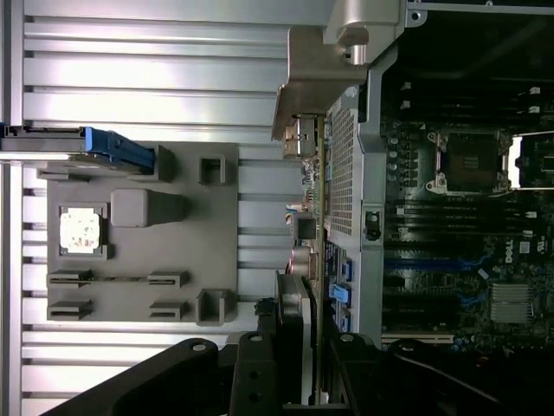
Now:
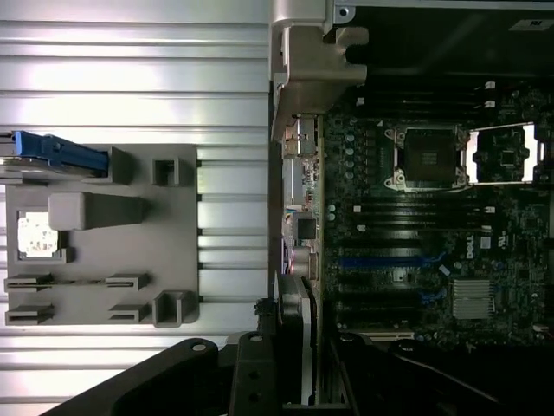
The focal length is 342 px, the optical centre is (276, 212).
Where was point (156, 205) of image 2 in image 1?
[196, 204]
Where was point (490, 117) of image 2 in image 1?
[532, 122]
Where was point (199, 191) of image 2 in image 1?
[240, 191]
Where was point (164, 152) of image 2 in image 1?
[210, 150]
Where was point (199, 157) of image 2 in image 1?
[241, 156]
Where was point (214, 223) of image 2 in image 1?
[254, 222]
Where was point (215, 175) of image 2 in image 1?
[256, 174]
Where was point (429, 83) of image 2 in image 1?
[473, 88]
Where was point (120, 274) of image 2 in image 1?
[160, 272]
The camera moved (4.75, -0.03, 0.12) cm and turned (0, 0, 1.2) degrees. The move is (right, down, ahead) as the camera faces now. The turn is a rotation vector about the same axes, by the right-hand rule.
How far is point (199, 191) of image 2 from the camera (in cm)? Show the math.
Same point in image 1: (240, 191)
Lens distortion: small
With the camera's turn undone = (240, 191) rotated by (0, 0, -1.2) degrees = (240, 192)
Disparity in x = 240 - 199 = 41 px
Pixels from centre = 240 - 276 = -36 px
Depth = (focal length * move right - pixels from centre * move ahead) / disparity = (342 * 4.75 - (-36) * 0.12) / 41 = (1624.5 - (-4.32)) / 41 = 1628.82 / 41 = 39.7 cm
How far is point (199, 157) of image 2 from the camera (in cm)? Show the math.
Same point in image 1: (241, 156)
Lens distortion: small
With the camera's turn undone = (241, 156) rotated by (0, 0, -1.2) degrees = (240, 157)
Disparity in x = 240 - 199 = 41 px
Pixels from centre = 240 - 276 = -36 px
Depth = (focal length * move right - pixels from centre * move ahead) / disparity = (342 * 4.75 - (-36) * 0.12) / 41 = (1624.5 - (-4.32)) / 41 = 1628.82 / 41 = 39.7 cm
